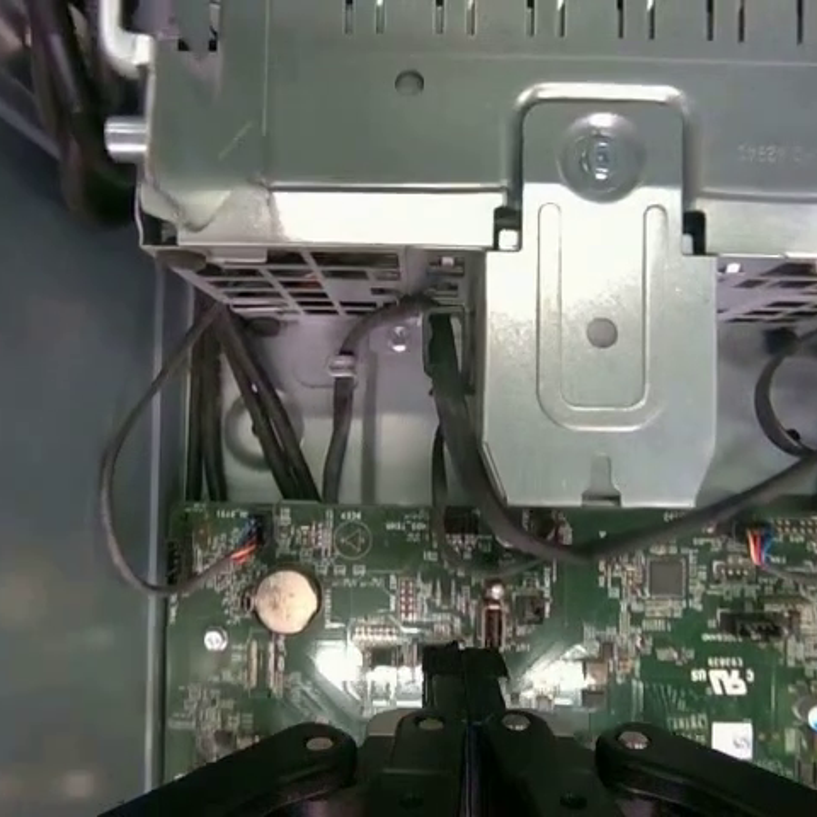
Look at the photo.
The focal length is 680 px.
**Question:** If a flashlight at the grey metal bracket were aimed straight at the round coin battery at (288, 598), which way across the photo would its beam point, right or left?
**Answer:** left

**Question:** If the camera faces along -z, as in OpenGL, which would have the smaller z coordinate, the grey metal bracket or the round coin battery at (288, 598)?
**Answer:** the round coin battery

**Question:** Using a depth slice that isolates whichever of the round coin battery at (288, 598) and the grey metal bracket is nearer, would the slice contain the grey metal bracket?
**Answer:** yes

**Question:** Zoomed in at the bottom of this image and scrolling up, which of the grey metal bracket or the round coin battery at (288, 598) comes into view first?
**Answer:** the round coin battery

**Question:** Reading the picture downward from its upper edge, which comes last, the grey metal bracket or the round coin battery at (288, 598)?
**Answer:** the round coin battery

